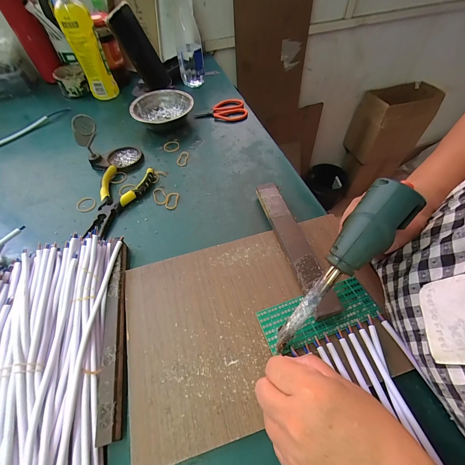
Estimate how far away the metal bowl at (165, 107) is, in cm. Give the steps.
Opposite edges: (129, 113), (193, 102)
True size parallel to the image plane ≈ 14.1 cm
Apparent size = √((193 - 129)² + (113 - 102)²) = 65 px
Focal length ≈ 240 px
Depth = focal length · true size / apparent size = 240 · 14.1 / 65 = 52.1 cm
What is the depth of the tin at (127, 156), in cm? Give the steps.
Opposite edges: (108, 163), (142, 152)
True size parallel to the image plane ≈ 6.9 cm
Apparent size = √((142 - 108)² + (163 - 152)²) = 36 px
Depth = focal length · true size / apparent size = 240 · 6.9 / 36 = 46.0 cm
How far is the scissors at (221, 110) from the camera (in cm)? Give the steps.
Opposite edges: (194, 116), (247, 112)
True size parallel to the image plane ≈ 12.0 cm
Apparent size = √((247 - 194)² + (116 - 112)²) = 53 px
Depth = focal length · true size / apparent size = 240 · 12.0 / 53 = 54.3 cm
